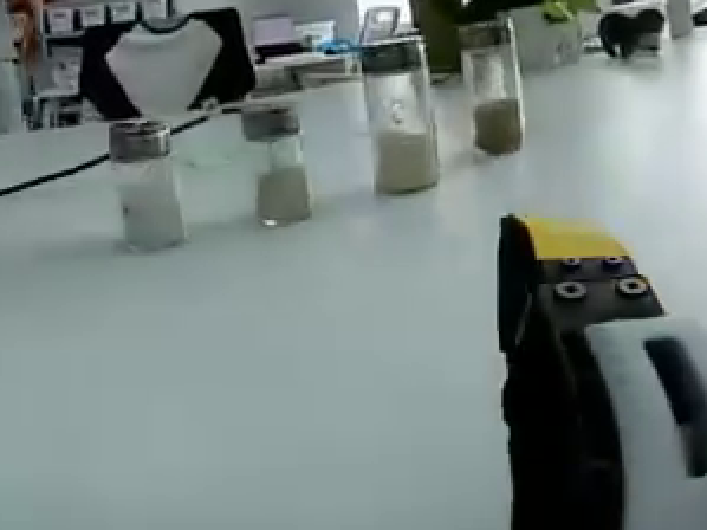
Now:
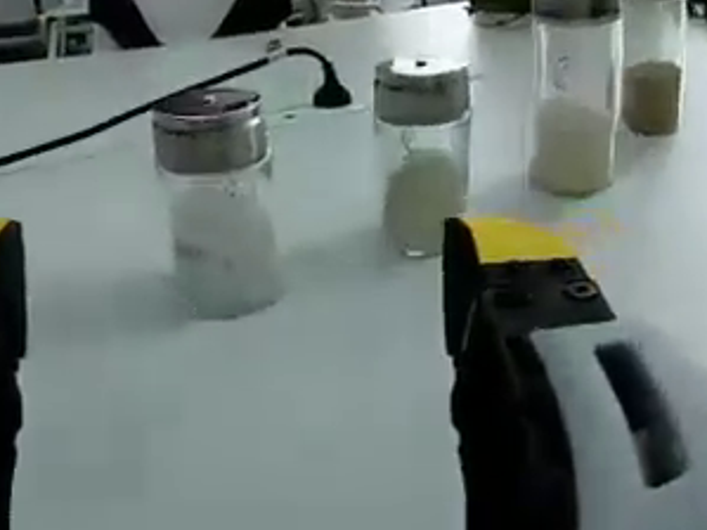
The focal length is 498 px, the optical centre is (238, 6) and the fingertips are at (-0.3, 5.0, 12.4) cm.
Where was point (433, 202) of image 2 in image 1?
[291, 195]
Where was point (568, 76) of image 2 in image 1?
[404, 113]
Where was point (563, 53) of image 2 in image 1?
[398, 97]
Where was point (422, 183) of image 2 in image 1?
[282, 184]
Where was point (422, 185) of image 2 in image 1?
[282, 185]
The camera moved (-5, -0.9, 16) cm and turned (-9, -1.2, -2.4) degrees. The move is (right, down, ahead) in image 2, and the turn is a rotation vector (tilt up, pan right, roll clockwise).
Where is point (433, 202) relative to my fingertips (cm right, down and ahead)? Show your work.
Same point in image 1: (291, 195)
Lens distortion: too large to triangulate
Depth ≈ 19.7 cm
Right of the camera ≈ 8.7 cm
Down from the camera ≈ 8.7 cm
Offset = (right, down, depth) - fingertips = (8.7, 8.7, 19.7) - (-0.3, 5.0, 12.4) = (9.0, 3.7, 7.3) cm
Between the fingers? no
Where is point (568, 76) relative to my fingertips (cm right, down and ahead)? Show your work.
Same point in image 1: (404, 113)
Lens distortion: too large to triangulate
Depth ≈ 21.5 cm
Right of the camera ≈ 17.1 cm
Down from the camera ≈ 3.6 cm
Offset = (right, down, depth) - fingertips = (17.1, 3.6, 21.5) - (-0.3, 5.0, 12.4) = (17.4, -1.4, 9.1) cm
Between the fingers? no
